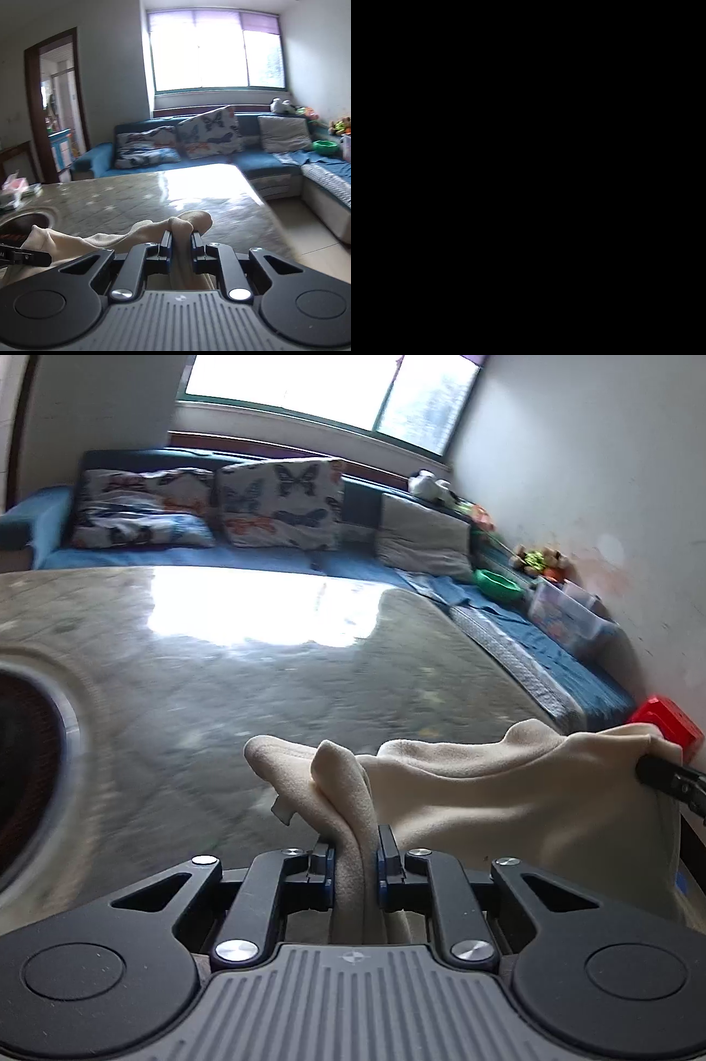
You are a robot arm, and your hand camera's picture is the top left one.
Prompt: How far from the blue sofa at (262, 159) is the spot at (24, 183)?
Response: 1.73 metres

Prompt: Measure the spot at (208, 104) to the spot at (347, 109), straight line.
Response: 1.83 metres

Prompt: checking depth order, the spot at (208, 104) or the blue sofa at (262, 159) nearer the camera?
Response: the blue sofa at (262, 159)

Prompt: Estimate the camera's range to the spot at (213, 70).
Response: 2.64 metres

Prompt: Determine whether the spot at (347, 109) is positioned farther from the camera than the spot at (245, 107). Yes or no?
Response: no

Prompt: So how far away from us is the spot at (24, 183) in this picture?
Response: 0.64 metres

